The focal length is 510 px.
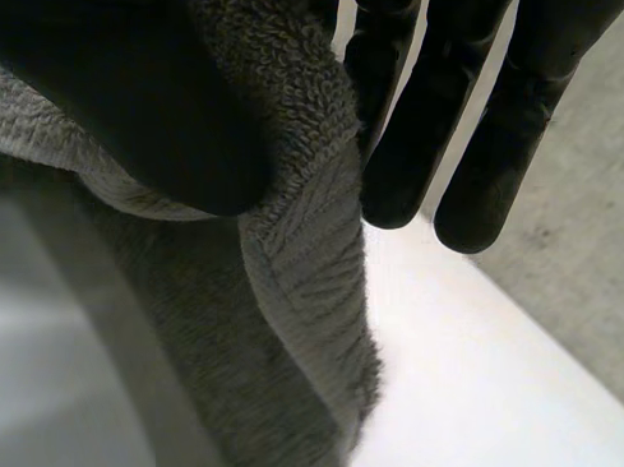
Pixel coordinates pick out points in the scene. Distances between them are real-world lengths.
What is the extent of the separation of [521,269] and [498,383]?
0.188 m

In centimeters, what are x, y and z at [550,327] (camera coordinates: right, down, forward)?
(26.0, 10.2, 54.2)

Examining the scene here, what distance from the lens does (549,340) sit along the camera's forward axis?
530 mm

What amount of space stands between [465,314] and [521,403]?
9.1 cm

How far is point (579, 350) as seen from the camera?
529 mm

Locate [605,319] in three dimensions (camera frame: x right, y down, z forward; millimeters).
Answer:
(305, 90, 517)

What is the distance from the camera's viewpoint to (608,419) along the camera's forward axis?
46.8 cm

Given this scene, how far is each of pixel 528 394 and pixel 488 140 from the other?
0.366 metres

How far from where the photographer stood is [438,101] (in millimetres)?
136

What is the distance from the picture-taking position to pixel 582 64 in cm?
52.0

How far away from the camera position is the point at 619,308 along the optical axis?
0.510 metres

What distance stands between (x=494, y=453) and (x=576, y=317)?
250 mm

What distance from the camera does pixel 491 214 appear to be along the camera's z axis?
0.121 m

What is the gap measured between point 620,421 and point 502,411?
18.3cm

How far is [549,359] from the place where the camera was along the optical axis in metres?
0.497

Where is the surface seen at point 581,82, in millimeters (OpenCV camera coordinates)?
(281, -158, 521)

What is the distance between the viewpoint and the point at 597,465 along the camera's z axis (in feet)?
1.311

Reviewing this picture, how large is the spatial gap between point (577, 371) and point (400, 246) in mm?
228
